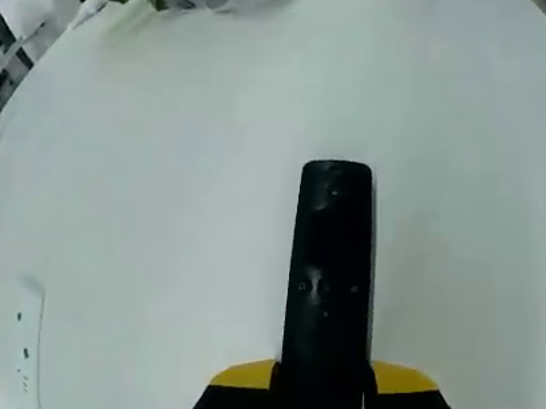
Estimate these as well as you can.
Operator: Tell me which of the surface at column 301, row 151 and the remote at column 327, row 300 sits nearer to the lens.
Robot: the remote at column 327, row 300
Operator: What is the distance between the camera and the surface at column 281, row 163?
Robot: 17.6 cm
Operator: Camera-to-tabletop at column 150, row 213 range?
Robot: 18.1 cm
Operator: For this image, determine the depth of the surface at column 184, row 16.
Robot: 30.9 cm
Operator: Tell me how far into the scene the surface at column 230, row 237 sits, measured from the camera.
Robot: 16.2 cm
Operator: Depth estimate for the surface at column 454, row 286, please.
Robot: 12.4 cm
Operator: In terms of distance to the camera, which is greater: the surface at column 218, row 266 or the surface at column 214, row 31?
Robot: the surface at column 214, row 31
